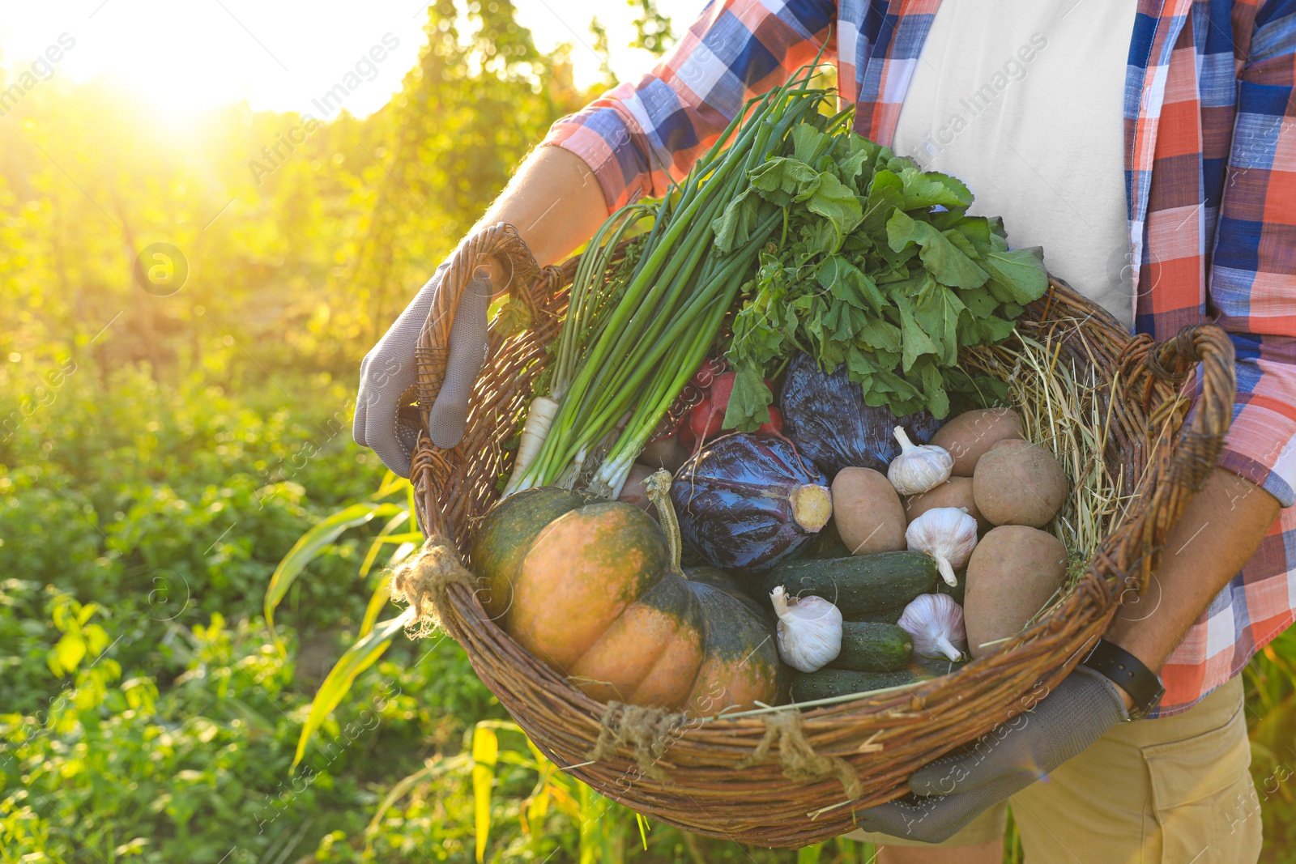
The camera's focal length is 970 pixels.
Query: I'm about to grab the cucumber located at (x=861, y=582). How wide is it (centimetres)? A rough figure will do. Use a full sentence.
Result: The physical width of the cucumber located at (x=861, y=582) comes out to 5 centimetres.
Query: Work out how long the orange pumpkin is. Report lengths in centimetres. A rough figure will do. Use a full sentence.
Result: The true length of the orange pumpkin, not its pixel size, is 24 centimetres.
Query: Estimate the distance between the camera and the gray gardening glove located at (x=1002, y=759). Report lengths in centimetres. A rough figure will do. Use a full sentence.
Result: The range from the camera to the gray gardening glove located at (x=1002, y=759) is 63 centimetres.
